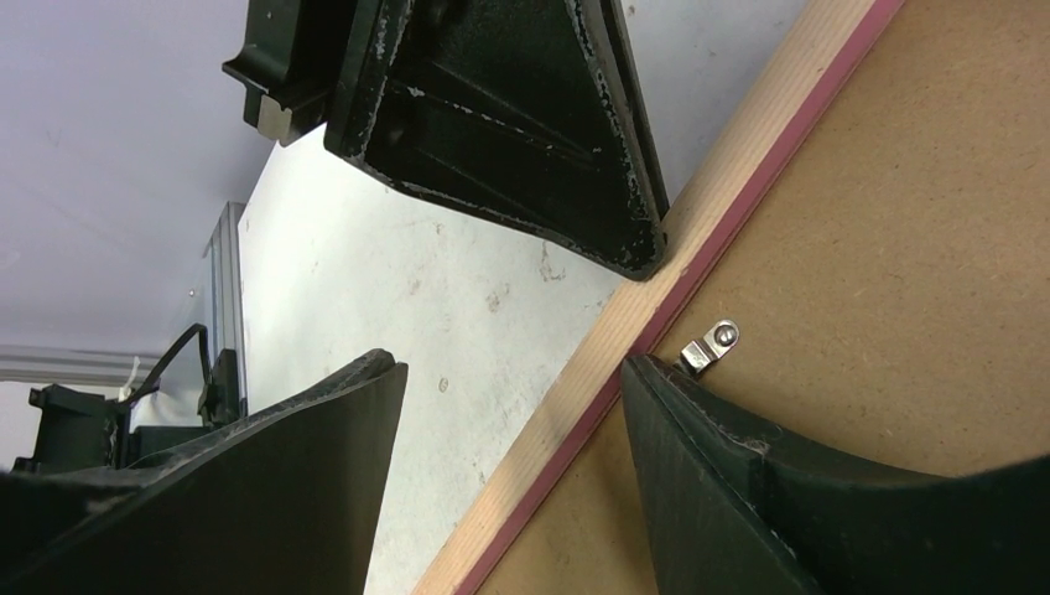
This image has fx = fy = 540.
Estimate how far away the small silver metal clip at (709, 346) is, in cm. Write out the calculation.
Real span ~ 1.7 cm
Endpoints: (685, 365), (737, 326)
Span in the image = sqrt((737 - 685)**2 + (365 - 326)**2) = 65 px
Depth = focal length * real span / span in the image = 540 * 1.7 / 65 = 14.1 cm
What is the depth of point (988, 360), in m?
0.099
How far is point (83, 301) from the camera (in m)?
0.615
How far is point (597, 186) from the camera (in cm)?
12.7
